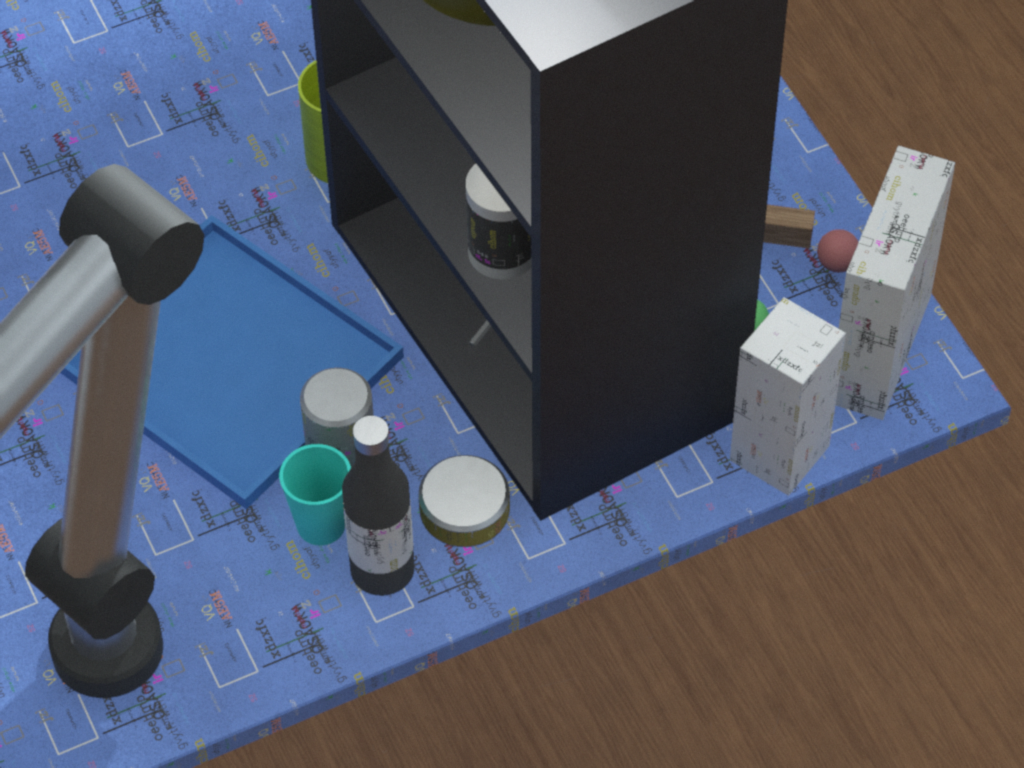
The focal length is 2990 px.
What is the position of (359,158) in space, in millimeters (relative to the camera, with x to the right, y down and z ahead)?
(-149, -220, 2915)

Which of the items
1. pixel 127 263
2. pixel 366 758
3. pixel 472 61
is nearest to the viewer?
pixel 127 263

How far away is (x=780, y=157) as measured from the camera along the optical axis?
3042 mm

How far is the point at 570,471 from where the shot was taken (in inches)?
108.60

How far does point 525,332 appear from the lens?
8.679ft

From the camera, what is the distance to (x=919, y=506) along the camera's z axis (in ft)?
11.832

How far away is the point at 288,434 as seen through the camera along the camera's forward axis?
9.359 ft

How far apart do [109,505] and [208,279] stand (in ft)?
1.614

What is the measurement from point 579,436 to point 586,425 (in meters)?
0.014

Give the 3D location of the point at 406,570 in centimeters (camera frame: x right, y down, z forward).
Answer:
(-9.7, 17.1, 274.0)

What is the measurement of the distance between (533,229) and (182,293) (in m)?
0.611

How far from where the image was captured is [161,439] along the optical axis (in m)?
2.835

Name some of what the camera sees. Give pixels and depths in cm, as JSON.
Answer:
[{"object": "cup", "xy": [316, 492], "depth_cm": 279.3}]

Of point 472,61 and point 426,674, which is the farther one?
point 426,674

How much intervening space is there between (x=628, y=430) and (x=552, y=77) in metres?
0.559

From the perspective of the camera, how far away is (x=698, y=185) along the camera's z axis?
250.8 centimetres

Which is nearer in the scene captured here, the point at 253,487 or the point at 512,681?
the point at 253,487

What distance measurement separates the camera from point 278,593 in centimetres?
275.7
